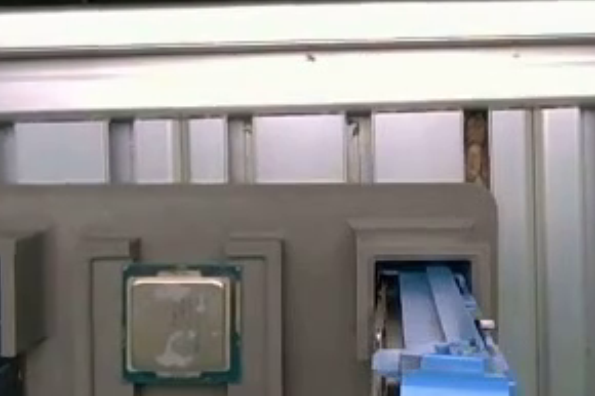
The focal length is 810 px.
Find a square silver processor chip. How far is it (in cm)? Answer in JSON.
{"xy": [177, 312], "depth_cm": 25.3}
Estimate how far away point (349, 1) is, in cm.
27.6
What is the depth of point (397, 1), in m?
0.276
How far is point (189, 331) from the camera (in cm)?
25.4
